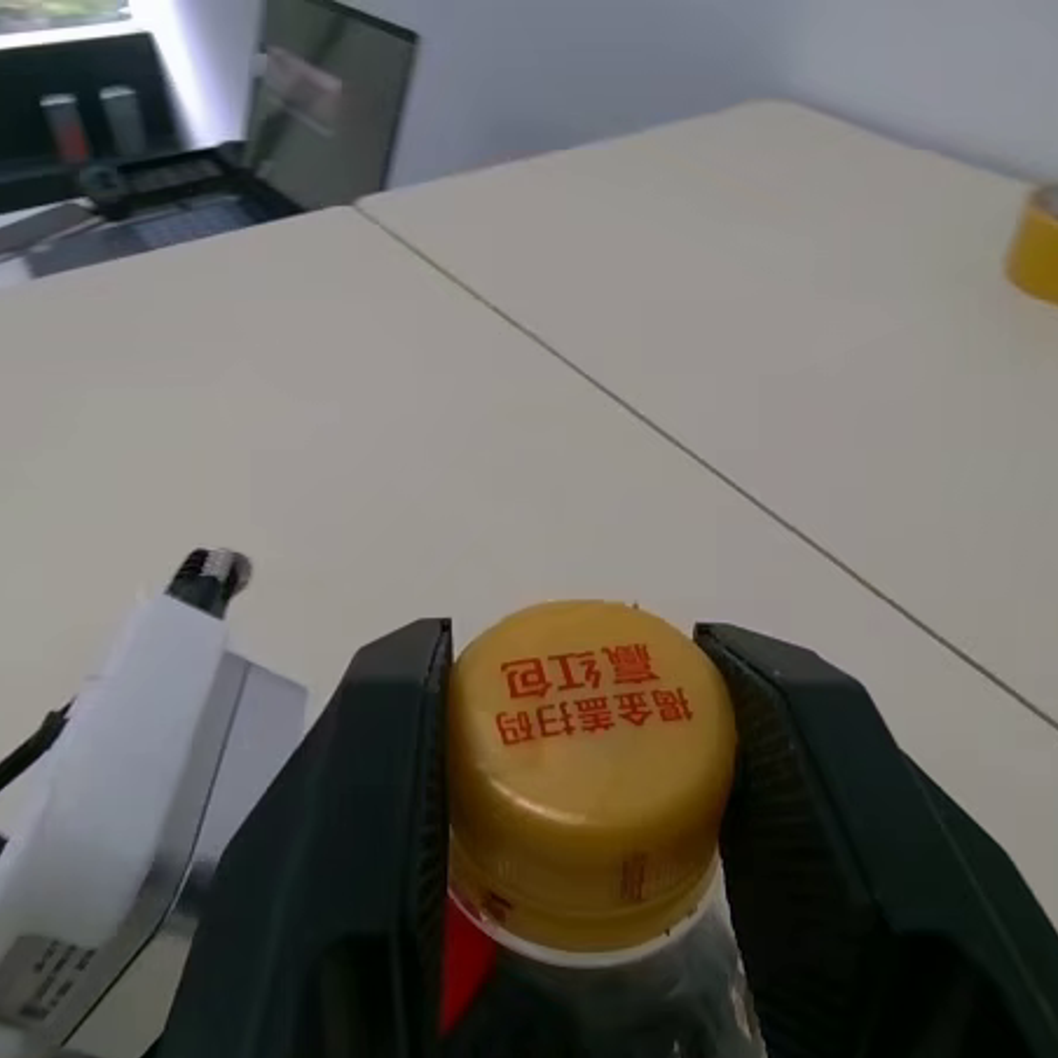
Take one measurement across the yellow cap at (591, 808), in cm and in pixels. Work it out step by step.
Actual size ≈ 3.2 cm
Edge pixels: (591, 602), (591, 949)
Size in pixels = 949 - 602 = 347 px
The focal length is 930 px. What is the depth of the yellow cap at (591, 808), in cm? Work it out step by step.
Depth = focal length · actual size / size in pixels = 930 · 3.2 / 347 = 8.6 cm
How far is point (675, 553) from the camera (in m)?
0.334
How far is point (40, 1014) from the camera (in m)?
0.106
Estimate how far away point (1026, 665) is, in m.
0.287
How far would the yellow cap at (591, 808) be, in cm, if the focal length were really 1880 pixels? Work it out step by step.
Depth = focal length · actual size / size in pixels = 1880 · 3.2 / 347 = 17.3 cm
